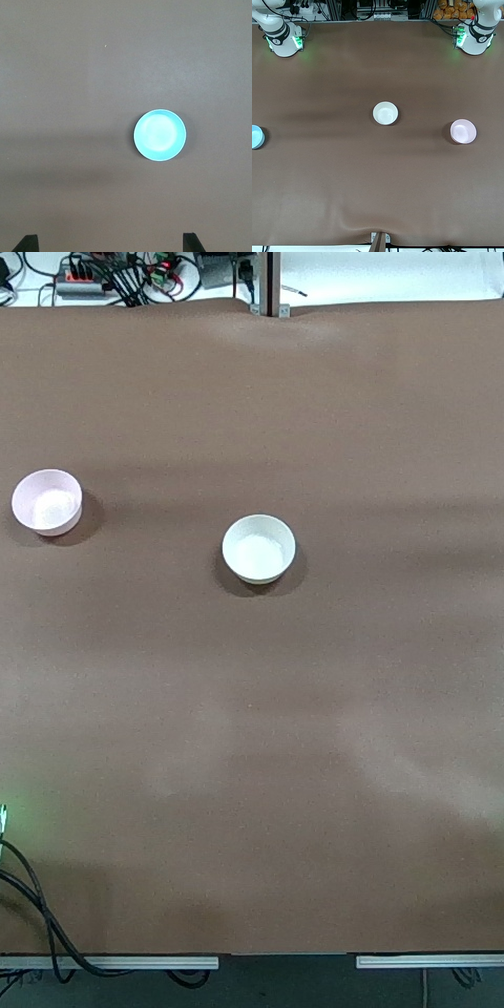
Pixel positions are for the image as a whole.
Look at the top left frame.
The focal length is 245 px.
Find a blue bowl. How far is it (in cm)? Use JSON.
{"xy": [159, 135], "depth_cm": 60.0}
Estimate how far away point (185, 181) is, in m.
0.629
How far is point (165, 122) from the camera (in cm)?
59.2
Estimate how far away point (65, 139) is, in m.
0.618
